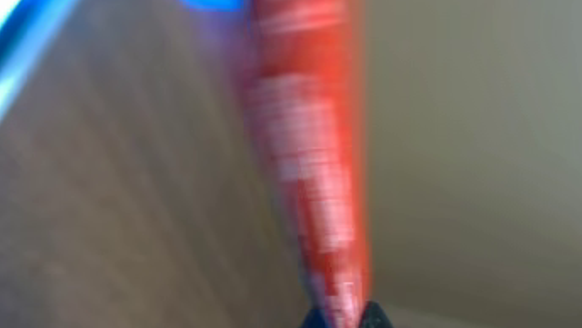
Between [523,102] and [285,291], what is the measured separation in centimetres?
35.8

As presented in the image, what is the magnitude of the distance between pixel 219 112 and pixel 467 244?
276 millimetres

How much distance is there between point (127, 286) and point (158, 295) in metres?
0.035

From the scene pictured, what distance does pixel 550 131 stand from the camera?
1.096ft

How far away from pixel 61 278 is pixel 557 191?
327 millimetres

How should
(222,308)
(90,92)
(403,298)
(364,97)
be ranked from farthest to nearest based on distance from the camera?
(403,298)
(222,308)
(364,97)
(90,92)

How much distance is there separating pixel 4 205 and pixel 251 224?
0.857 feet

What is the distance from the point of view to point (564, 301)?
54.1 cm

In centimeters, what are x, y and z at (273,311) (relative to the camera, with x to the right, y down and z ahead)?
(-1.6, 14.8, 56.8)

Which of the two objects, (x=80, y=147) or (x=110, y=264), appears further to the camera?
(x=110, y=264)

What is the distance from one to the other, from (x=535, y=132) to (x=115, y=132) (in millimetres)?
251

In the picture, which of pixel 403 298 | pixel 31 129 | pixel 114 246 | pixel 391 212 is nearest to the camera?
pixel 31 129

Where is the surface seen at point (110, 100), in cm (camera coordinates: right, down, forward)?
(-7.4, -2.7, 23.6)

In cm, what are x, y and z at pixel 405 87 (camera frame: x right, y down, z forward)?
(7.3, -4.9, 34.2)

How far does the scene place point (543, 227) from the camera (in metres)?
0.433

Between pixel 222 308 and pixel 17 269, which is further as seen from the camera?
pixel 222 308

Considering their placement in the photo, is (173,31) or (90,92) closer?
(90,92)

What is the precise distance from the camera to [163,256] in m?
0.312

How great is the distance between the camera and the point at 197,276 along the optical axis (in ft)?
1.189

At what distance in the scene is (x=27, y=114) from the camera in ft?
0.637

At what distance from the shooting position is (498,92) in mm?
319

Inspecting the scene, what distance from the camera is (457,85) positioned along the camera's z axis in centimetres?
32.5

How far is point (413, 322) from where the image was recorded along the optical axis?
703 mm
